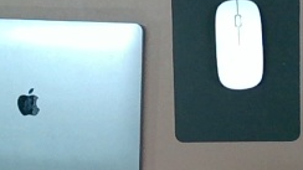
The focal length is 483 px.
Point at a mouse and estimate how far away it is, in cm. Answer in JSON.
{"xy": [237, 44], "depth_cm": 60.4}
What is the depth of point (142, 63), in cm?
63.1
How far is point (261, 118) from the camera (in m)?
0.632
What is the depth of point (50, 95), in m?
0.634
